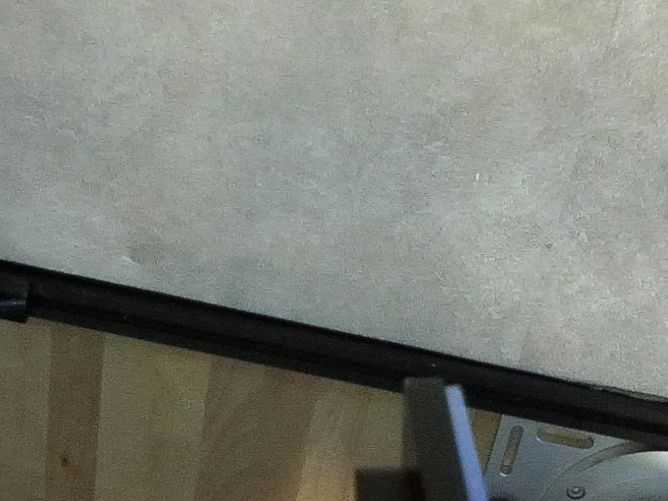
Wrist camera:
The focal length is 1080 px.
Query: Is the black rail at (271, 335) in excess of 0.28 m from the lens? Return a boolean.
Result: True
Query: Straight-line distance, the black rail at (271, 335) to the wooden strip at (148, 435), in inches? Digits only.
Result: 4.1
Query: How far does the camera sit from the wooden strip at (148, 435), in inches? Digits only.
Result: 22.4
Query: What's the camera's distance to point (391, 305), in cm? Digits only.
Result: 51.3
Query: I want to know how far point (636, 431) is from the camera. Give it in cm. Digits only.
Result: 51.4
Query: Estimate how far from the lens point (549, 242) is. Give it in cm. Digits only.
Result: 49.2
